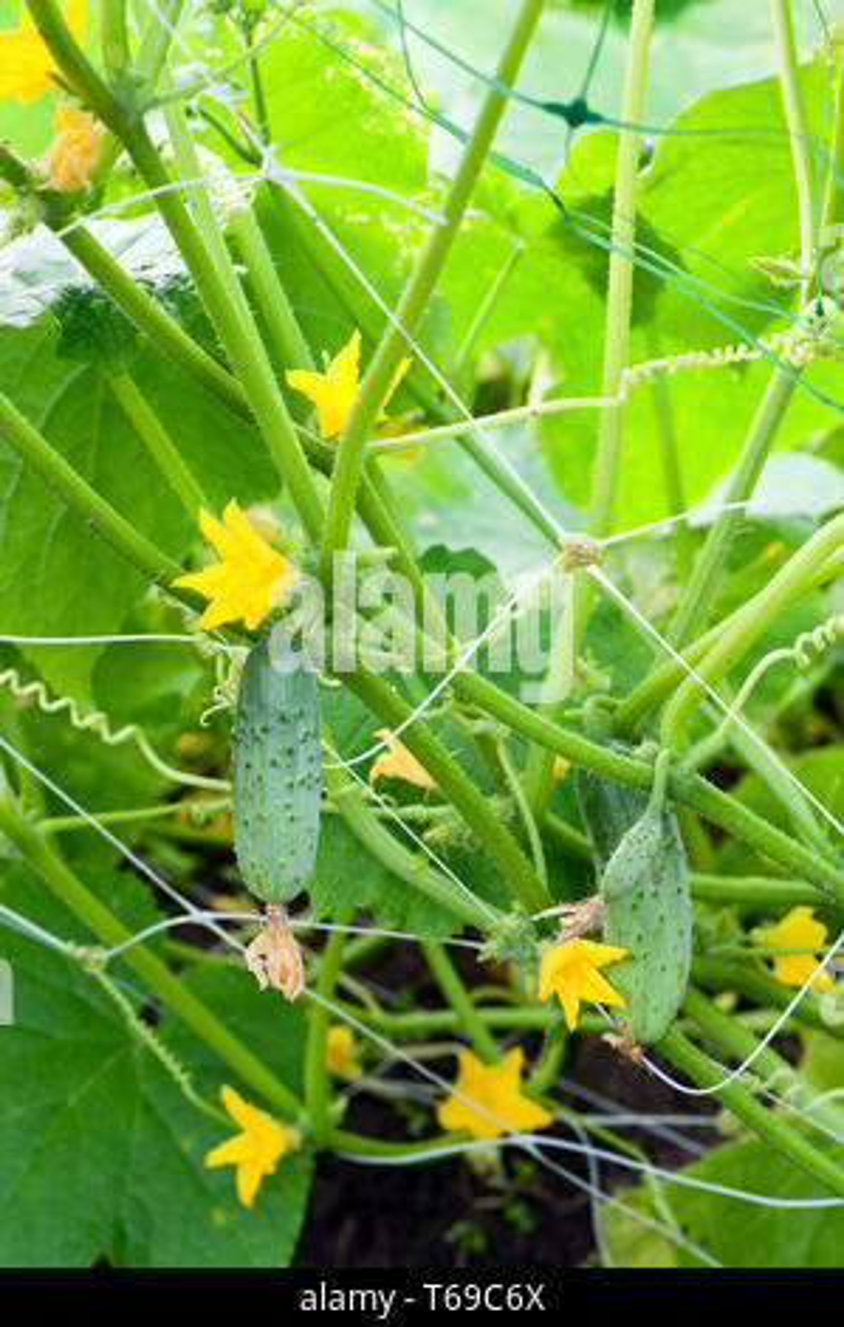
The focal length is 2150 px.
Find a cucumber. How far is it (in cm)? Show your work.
Position in the image: (642, 899)
Edges: (619, 786), (664, 1031)
Apparent span = √((664 − 619)² + (1031 − 786)²) = 249 px
Real span ≈ 8.6 cm
Distance = focal length × real span / apparent span = 2150 × 8.6 / 249 = 74.3 cm
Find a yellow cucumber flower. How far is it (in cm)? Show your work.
Position in the image: (238, 571)
Edges: (232, 498), (249, 628)
Apparent span = √((249 − 232)² + (628 − 498)²) = 131 px
Real span ≈ 4.1 cm
Distance = focal length × real span / apparent span = 2150 × 4.1 / 131 = 67.3 cm
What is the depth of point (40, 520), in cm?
96.1
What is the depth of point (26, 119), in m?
0.941
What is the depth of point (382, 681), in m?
0.722
